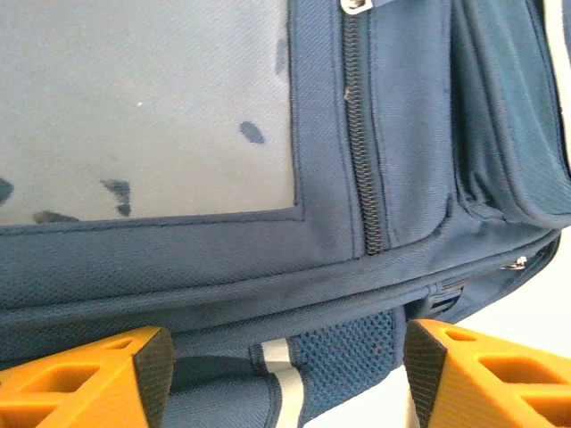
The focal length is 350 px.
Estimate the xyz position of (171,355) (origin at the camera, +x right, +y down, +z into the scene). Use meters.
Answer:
(-0.030, 0.039, 0.095)

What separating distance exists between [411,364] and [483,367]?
1.06 inches

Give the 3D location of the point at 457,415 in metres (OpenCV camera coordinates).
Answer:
(0.034, 0.040, 0.068)

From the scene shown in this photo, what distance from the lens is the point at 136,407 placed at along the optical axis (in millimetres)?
74

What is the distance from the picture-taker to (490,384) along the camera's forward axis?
0.198 feet

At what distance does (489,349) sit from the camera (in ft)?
0.24

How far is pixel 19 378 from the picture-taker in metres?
0.07

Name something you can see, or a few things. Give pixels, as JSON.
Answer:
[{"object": "grey pocket", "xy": [144, 107]}]

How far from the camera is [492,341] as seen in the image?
0.08 metres

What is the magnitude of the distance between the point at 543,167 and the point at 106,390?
198 mm

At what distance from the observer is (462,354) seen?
70 mm

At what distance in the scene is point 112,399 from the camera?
65 mm

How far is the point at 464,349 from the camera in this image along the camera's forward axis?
0.237ft

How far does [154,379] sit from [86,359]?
18 mm
